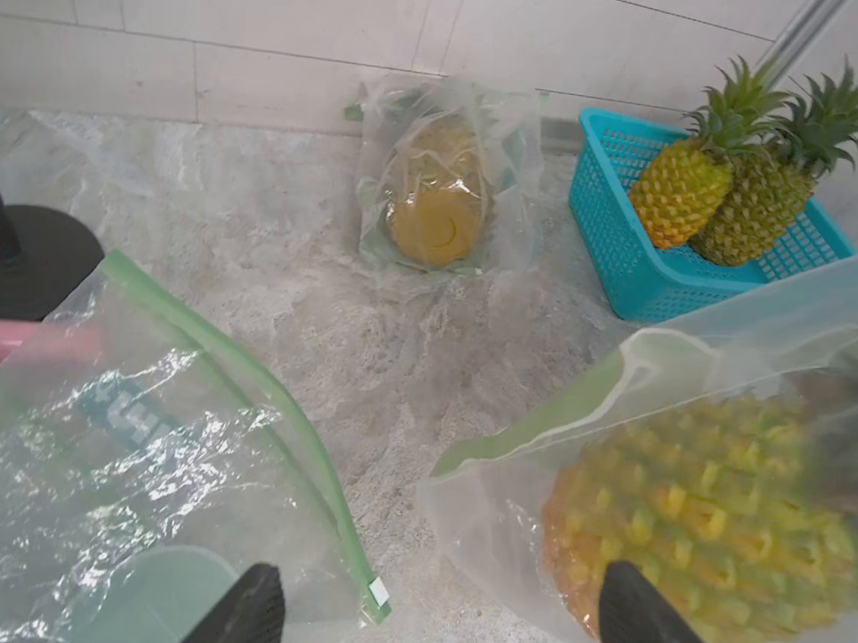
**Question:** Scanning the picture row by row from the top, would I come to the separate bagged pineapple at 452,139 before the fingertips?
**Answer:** yes

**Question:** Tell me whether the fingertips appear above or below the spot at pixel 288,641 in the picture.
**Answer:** above

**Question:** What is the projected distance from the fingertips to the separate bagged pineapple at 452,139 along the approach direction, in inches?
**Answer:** around 15.5 in

